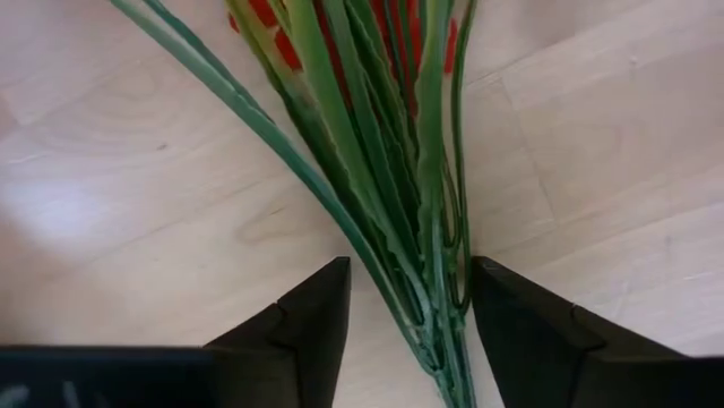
Q: how far away is the spot at pixel [510, 30] from the camera in this shot
Use cm. Use a full sentence.
A: The spot at pixel [510, 30] is at a depth of 9.7 cm.
Q: How far does the spot at pixel [67, 34] lie from the point of view of this shot in cm? Use a full sentence.
A: The spot at pixel [67, 34] has a depth from the camera of 10.6 cm.
Q: Is the spot at pixel [425, 138] or is the spot at pixel [231, 300] the farther one from the camera? Use a full sentence.
A: Measured from the camera, the farther of the spot at pixel [425, 138] and the spot at pixel [231, 300] is the spot at pixel [231, 300].
Q: How far does the spot at pixel [255, 107] lie from the point of view of this shot in cm? Use a full sentence.
A: The distance between the camera and the spot at pixel [255, 107] comes out to 10.4 cm.
Q: Where along the depth axis is the spot at pixel [494, 213], counting from the camera in cm? Use a full sentence.
A: The distance from the camera to the spot at pixel [494, 213] is 10.6 cm.
Q: If I'm looking through this camera, how far away is the spot at pixel [212, 189] in cm? Use a full sentence.
A: The range from the camera to the spot at pixel [212, 189] is 11.0 cm.
